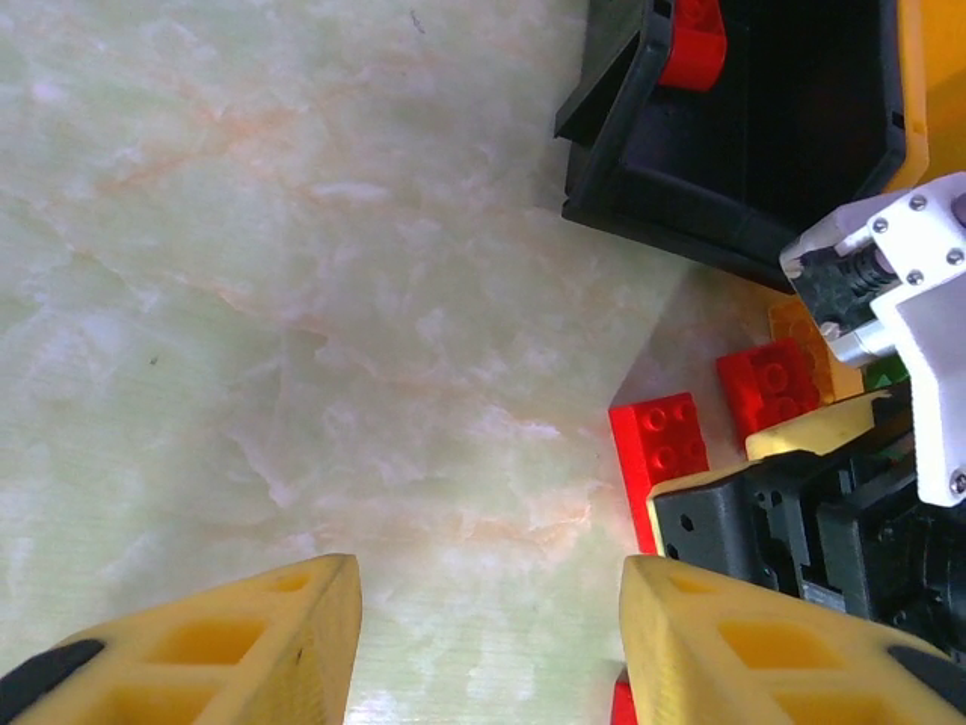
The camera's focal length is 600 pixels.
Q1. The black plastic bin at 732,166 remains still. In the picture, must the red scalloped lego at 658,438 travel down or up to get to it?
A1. up

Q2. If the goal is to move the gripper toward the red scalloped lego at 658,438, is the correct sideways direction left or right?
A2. right

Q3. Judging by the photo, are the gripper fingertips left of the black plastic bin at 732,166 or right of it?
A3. left

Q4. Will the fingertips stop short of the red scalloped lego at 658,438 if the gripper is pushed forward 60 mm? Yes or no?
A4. Yes.

